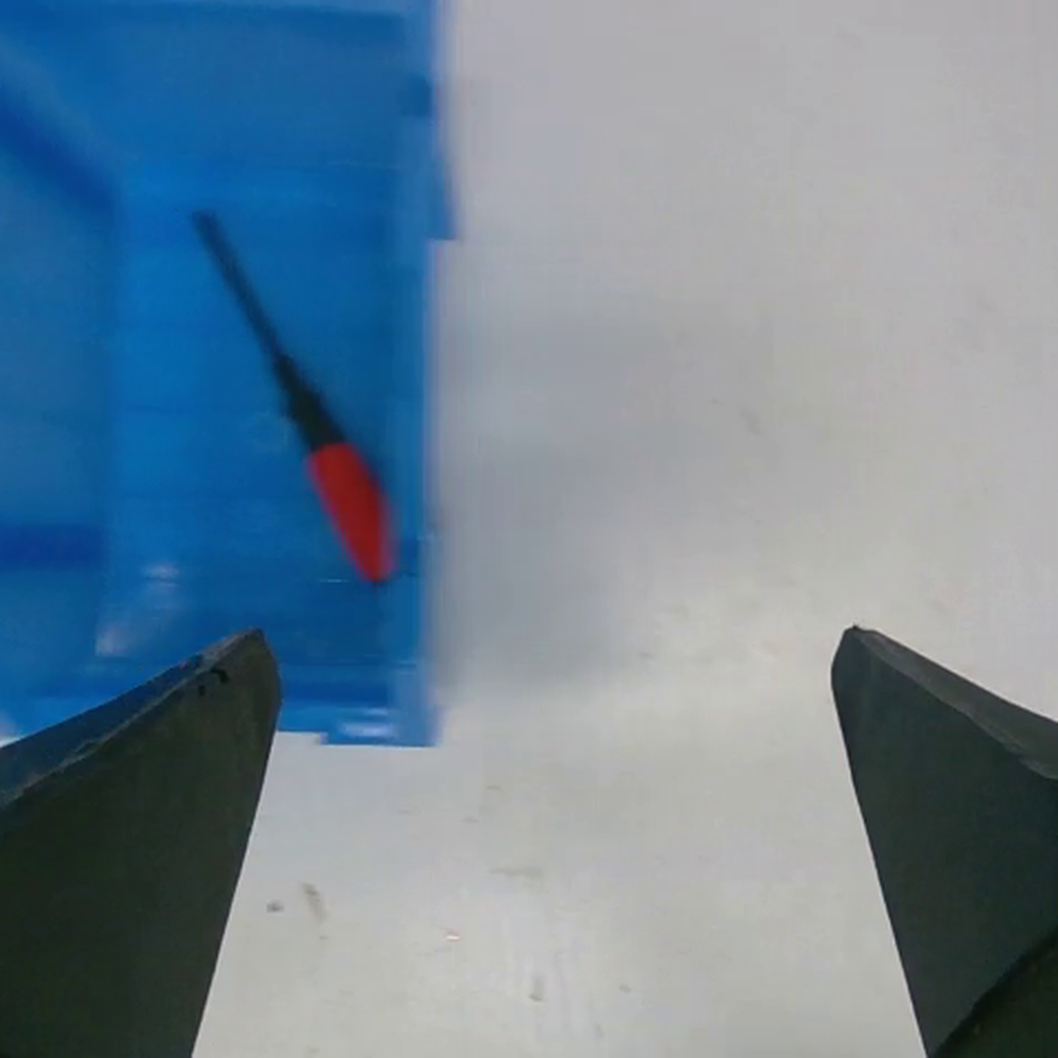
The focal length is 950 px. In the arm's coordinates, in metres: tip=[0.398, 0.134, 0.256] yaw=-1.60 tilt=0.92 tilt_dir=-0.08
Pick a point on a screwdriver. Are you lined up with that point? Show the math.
Screwdriver: at (336, 463)
Spot straight below the gripper: (531, 603)
Gap right in the image: about -0.078 m
Gap up in the image: about 0.056 m
Image right, in the arm's axes = (cos(yaw), sin(yaw)) = (cos(-1.60), sin(-1.60)) = (-0.029, -1.000)
Image up, in the arm's axes = (-sin(yaw), cos(yaw)) = (1.000, -0.029)
Move = gap right * image right + gap up * image up = -0.078 * (-0.029, -1.000) + 0.056 * (1.000, -0.029) = (0.058, 0.076) m
Target = tip + move = (0.398, 0.134) + (0.058, 0.076) = (0.456, 0.210) m
Distance to move = sqrt(0.058^2 + 0.076^2) = 0.096 m
Lined up (within 0.02 m)? 0.096 >= 0.02, so no
